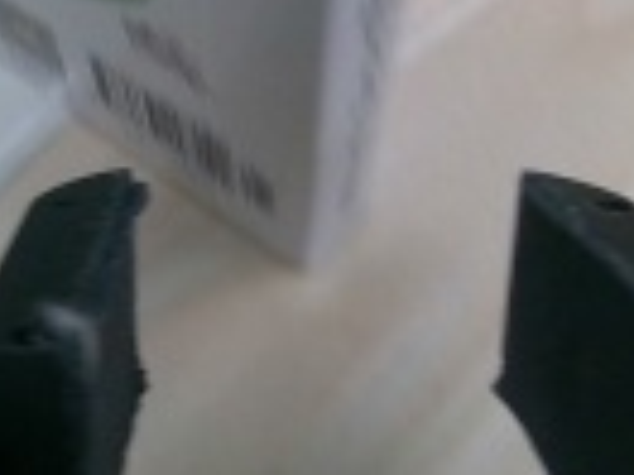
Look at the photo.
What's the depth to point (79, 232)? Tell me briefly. 8.8 centimetres from the camera.
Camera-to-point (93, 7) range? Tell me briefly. Somewhere near 12.3 centimetres.
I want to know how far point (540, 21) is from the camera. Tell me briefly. The camera is 17.0 centimetres from point (540, 21).
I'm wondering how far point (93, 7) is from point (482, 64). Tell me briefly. Around 6.8 centimetres.
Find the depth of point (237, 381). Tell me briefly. Around 14.4 centimetres.
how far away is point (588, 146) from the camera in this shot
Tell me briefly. 16.2 centimetres or so.
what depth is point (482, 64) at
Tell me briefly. About 16.6 centimetres.
